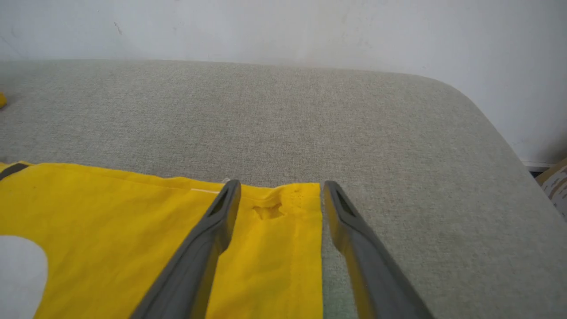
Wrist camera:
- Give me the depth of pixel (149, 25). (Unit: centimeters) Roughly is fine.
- I'd say 37 centimeters.
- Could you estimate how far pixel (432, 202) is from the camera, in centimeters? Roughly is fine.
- Roughly 16 centimeters.
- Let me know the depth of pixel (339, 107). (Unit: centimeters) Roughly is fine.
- It's about 23 centimeters away.
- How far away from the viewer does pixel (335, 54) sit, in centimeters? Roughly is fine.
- Close to 39 centimeters.
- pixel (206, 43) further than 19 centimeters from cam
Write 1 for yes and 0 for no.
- 1
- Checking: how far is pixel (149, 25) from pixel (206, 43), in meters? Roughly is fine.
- roughly 0.10 meters
